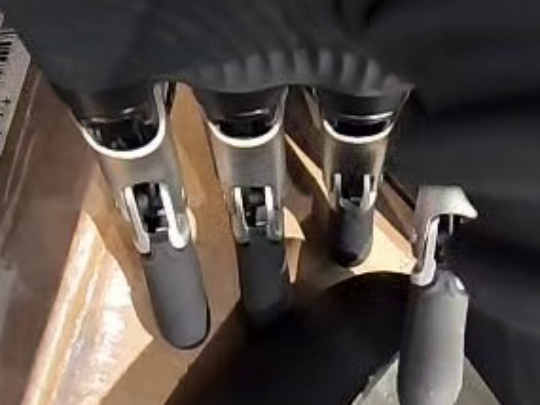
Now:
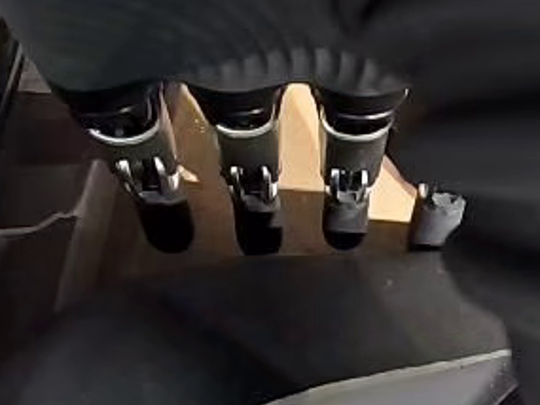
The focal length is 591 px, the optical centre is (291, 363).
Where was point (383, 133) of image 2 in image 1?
on the gripper
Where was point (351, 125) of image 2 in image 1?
on the gripper
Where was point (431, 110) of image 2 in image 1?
on the gripper
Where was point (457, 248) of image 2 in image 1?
on the gripper
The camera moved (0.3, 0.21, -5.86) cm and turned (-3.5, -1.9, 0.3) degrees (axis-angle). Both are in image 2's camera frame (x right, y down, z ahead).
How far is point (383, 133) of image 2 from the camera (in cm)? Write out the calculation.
Same point in image 1: it moves with the camera, so can't triangulate
Depth by eye ≈ 14.2 cm
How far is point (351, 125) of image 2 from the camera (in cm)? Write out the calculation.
Same point in image 1: it moves with the camera, so can't triangulate
Depth by eye ≈ 14.0 cm
